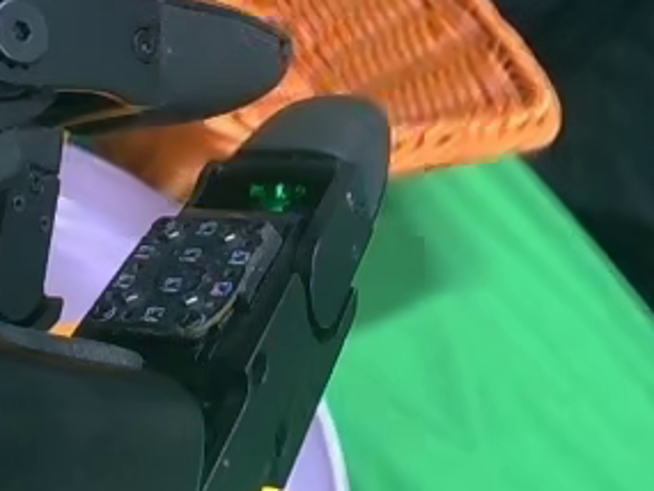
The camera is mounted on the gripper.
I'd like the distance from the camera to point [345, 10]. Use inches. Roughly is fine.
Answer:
16 in
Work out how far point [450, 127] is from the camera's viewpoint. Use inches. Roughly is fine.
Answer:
12 in
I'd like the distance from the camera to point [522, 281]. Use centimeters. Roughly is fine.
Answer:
43 cm
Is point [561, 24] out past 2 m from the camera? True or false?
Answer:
false
